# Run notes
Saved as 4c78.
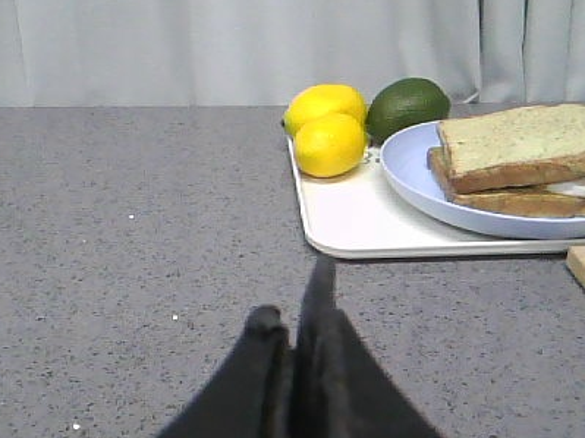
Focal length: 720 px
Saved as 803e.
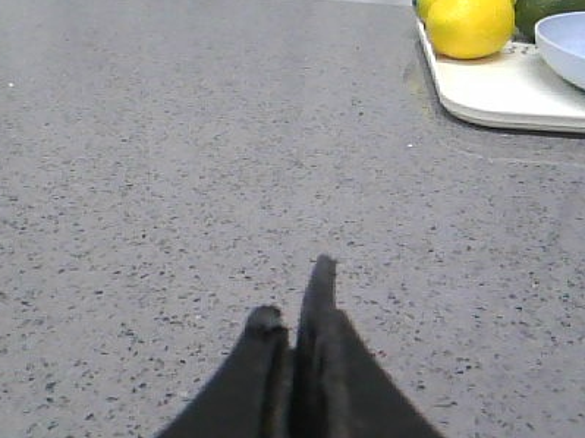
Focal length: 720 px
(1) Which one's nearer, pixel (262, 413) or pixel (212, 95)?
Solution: Pixel (262, 413).
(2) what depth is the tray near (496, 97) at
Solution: Approx. 0.481 m.
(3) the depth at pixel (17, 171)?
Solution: Approx. 0.349 m.
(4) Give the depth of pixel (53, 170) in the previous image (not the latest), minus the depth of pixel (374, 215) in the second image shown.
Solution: 0.348 m.
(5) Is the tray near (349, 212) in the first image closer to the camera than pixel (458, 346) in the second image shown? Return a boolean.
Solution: False
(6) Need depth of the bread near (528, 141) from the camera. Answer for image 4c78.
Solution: Approx. 0.585 m.
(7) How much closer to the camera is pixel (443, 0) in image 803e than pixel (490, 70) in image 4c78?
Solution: 0.305 m.
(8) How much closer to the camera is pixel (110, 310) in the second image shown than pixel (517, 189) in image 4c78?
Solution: 0.319 m.
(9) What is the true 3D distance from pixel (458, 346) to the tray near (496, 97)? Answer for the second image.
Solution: Approx. 0.281 m.
